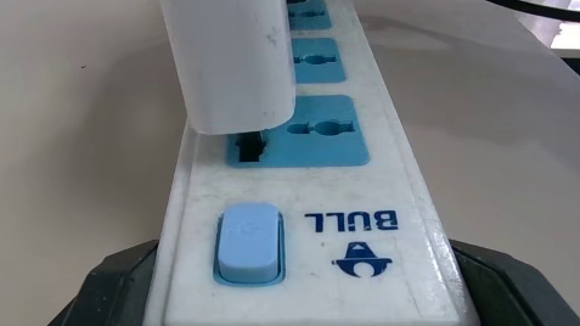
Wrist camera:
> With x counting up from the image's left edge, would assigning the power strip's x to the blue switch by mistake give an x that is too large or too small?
too large
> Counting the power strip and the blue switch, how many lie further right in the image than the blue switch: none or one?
one
